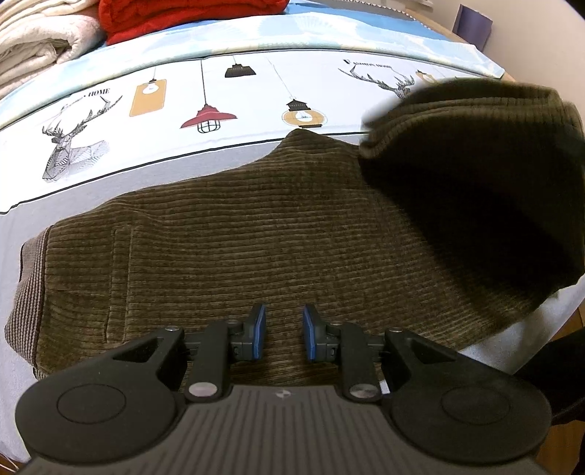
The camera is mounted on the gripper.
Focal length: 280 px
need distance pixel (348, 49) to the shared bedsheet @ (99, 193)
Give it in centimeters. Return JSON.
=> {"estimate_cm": 62.0}
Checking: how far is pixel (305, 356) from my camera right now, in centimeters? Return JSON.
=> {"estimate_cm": 19.1}
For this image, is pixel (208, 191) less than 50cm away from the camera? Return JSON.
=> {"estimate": true}
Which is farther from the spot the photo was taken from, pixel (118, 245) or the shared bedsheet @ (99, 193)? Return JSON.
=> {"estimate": "shared bedsheet @ (99, 193)"}
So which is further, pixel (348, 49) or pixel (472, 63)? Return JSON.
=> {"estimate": "pixel (472, 63)"}
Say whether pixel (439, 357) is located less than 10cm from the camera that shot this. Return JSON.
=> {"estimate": true}
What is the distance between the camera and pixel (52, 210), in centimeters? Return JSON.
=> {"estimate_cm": 24.5}
